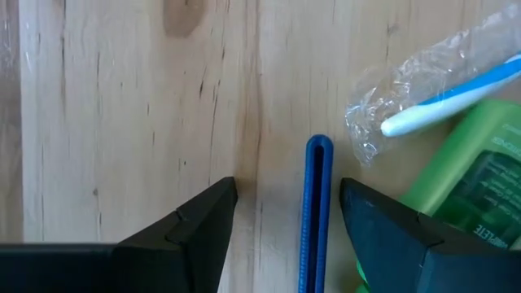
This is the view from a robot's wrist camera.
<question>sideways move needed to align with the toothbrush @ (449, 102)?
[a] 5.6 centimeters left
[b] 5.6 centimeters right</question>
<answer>[b]</answer>
